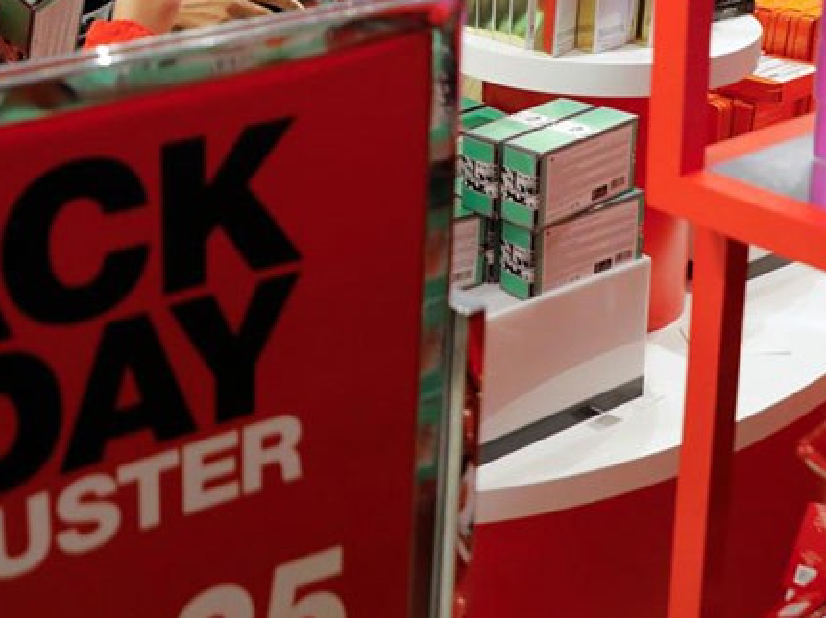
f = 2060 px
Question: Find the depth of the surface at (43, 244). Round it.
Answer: approx. 1.27 metres

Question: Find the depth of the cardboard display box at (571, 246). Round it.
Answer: approx. 1.96 metres

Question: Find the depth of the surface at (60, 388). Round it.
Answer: approx. 1.29 metres

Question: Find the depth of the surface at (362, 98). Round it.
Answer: approx. 1.32 metres

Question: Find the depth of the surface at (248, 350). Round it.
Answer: approx. 1.32 metres

